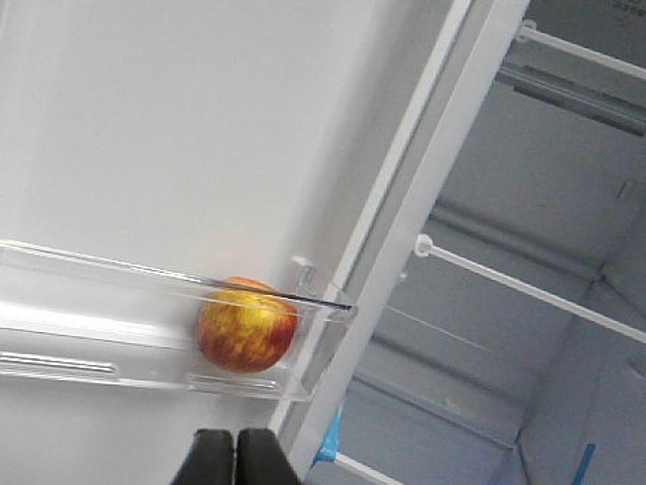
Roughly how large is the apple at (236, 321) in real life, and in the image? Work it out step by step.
Actual size ≈ 7.1 cm
Edges: (205, 301), (284, 354)
Size in the image = √((284 - 205)² + (354 - 301)²) = 95 px
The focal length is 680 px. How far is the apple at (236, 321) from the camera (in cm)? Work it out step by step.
Distance = focal length · actual size / size in the image = 680 · 7.1 / 95 = 50.8 cm
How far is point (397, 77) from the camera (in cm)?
52.9
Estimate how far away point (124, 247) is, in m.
0.500
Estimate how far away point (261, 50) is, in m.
0.492
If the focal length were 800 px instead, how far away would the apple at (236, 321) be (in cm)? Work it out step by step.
Distance = focal length · actual size / size in the image = 800 · 7.1 / 95 = 59.8 cm
